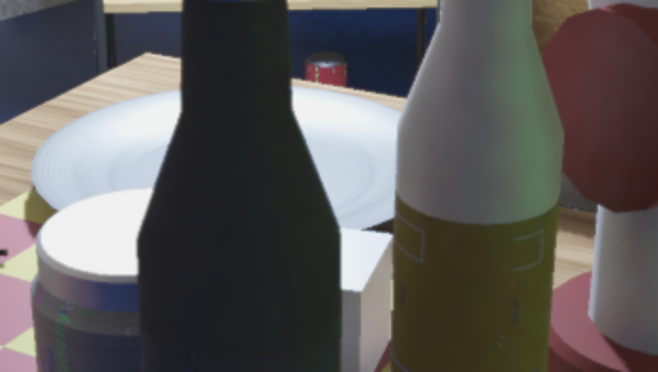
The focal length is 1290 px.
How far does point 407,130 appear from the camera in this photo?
1.470 feet

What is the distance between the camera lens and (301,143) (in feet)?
1.198

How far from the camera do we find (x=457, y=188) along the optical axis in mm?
438

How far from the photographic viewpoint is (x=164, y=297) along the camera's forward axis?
36.4cm

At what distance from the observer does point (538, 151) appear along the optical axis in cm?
43.7

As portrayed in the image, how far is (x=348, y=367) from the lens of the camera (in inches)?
21.39

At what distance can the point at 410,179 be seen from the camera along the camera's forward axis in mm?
450
